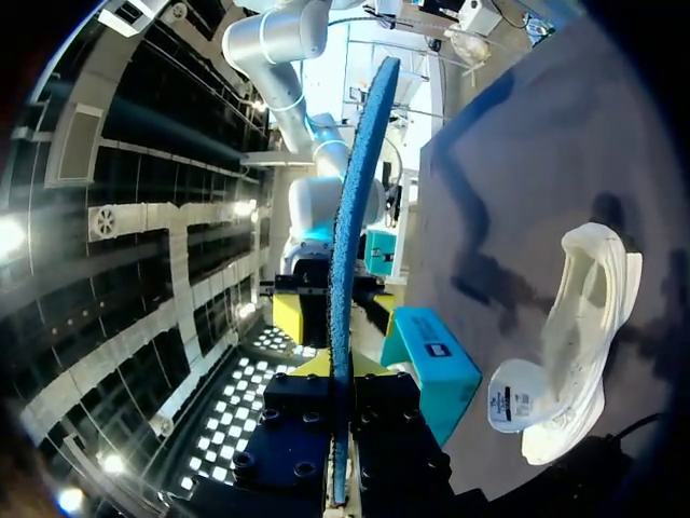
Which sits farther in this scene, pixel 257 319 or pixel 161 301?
pixel 257 319

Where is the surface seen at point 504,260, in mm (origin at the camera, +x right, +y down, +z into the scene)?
(306, -7, 356)

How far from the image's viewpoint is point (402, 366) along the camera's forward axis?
2.113 ft

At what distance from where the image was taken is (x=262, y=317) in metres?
7.88

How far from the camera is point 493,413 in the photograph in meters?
0.13

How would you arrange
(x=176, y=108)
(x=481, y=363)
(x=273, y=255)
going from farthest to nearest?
(x=273, y=255)
(x=176, y=108)
(x=481, y=363)

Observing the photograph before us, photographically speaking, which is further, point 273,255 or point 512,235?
point 273,255

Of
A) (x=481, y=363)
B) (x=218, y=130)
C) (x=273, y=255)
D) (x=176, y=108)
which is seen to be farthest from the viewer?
(x=273, y=255)

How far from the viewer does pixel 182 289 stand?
4171 mm

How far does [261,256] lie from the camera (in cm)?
755.2

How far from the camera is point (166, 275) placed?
12.083 ft

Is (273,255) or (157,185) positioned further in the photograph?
(273,255)

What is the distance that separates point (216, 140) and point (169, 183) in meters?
1.52

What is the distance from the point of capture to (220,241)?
552.1 centimetres

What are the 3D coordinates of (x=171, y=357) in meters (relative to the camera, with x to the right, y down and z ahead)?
(-3.682, 2.008, 3.592)

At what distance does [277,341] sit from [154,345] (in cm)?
460.6

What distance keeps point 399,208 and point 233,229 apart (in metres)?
5.81

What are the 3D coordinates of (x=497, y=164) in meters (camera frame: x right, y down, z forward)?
(0.326, -0.210, 0.365)

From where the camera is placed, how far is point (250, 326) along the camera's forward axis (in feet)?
24.30

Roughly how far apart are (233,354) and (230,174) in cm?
544.0

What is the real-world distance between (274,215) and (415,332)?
7.43 metres

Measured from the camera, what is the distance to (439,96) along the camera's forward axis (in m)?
2.09

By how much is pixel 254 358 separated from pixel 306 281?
291.13 inches
